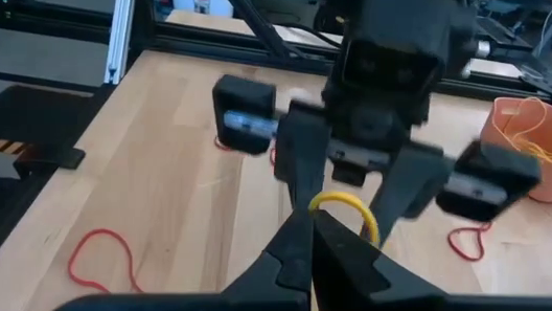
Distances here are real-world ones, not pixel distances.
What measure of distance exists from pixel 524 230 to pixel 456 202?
24.2cm

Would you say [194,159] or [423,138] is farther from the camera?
[423,138]

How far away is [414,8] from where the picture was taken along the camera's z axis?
159 mm

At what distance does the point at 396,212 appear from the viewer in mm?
170

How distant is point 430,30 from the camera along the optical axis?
156 mm

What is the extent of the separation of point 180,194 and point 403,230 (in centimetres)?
22.9

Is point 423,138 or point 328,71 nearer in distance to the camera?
point 423,138

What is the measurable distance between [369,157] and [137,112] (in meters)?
0.326

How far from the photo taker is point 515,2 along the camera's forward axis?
3.043 metres

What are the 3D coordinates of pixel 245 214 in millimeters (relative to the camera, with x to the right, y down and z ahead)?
(-30, 57, 332)

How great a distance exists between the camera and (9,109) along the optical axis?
1637 millimetres

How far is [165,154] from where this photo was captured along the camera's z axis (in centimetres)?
37.9

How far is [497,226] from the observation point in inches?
14.53

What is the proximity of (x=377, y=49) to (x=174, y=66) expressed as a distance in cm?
42.8

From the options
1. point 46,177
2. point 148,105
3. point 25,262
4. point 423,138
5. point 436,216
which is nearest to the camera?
point 25,262

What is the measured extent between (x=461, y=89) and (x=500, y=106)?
4.88 inches

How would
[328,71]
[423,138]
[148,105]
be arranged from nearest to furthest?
[148,105] < [423,138] < [328,71]

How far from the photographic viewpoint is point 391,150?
0.196 metres

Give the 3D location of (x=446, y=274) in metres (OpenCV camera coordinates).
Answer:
(0.161, 0.112, 0.312)

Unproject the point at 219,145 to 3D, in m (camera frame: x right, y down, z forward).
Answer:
(-0.067, -0.012, 0.403)

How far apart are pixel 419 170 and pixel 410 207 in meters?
0.028

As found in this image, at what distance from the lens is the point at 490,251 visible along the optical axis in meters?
0.341

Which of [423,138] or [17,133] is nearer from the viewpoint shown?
[423,138]
